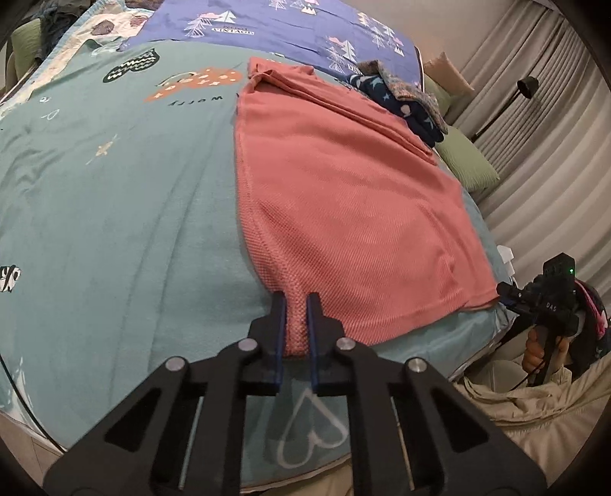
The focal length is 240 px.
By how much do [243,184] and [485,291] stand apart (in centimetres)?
32.1

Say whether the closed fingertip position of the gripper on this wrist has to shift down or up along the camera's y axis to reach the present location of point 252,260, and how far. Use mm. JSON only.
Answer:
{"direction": "up", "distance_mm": 24}

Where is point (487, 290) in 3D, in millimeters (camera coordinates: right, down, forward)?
(268, 70, 239)

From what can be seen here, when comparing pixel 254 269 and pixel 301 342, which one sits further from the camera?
pixel 254 269

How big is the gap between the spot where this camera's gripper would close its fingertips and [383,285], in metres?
0.063

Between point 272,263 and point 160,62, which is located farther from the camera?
point 160,62

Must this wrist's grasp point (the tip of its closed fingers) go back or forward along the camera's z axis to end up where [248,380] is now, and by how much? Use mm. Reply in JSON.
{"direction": "back", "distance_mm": 66}

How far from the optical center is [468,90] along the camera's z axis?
1.085 m

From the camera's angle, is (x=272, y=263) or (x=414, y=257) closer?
(x=272, y=263)

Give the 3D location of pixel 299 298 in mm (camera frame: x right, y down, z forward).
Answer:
(2, 29, 115)

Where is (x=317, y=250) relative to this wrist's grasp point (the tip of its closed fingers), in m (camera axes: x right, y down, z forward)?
(0.014, -0.029, 0.010)

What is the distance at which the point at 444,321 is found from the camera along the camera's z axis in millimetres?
177

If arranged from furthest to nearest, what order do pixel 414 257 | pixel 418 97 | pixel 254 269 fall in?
pixel 418 97, pixel 414 257, pixel 254 269

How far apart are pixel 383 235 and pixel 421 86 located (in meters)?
1.482

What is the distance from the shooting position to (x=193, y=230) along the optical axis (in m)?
0.132

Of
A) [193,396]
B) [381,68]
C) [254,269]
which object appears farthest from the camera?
[381,68]

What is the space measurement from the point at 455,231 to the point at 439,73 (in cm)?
157.9

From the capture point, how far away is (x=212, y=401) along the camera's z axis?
0.163 ft

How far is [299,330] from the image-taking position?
105 millimetres

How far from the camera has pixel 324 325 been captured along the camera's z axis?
9.3 centimetres

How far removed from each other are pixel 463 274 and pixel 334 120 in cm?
23.9

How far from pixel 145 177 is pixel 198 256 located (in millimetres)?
92

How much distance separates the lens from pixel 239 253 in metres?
0.130

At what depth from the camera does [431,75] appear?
1.100 meters

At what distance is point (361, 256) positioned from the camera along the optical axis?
15.4cm

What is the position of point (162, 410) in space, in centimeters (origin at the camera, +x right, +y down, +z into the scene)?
(-3.6, 4.6, 4.4)
